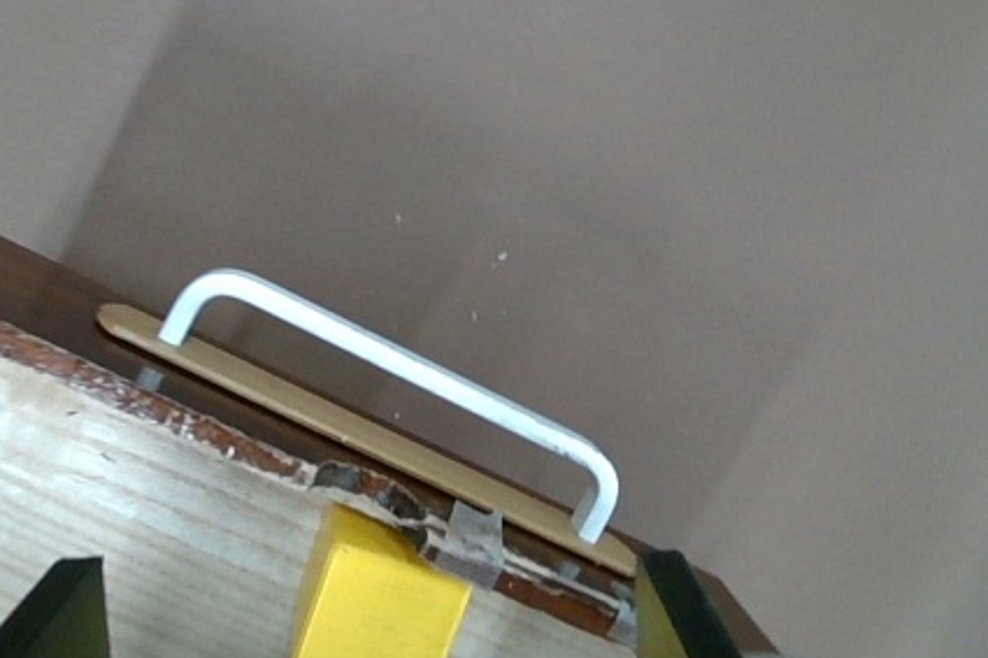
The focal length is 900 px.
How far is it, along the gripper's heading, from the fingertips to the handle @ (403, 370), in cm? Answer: Along where the gripper points, the separation between its tips and the handle @ (403, 370) is 13.6 cm.
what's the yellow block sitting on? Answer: a pale wooden surface
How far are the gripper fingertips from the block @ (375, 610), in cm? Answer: Right now, the block @ (375, 610) is 14.1 cm from the gripper tips.
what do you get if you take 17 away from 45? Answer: you get 28.
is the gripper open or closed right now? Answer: it's open, with its two fingers spread well apart.
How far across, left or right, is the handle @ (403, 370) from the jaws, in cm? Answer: To be in line with the handle @ (403, 370), the fingertips should slide 0.3 cm right.
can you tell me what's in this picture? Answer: a yellow block sits on a light wood surface with a worn, chipped edge, next to a white bar handle on a tan strip, with a plain grey-brown surface beyond and dark gripper fingers at the bottom.
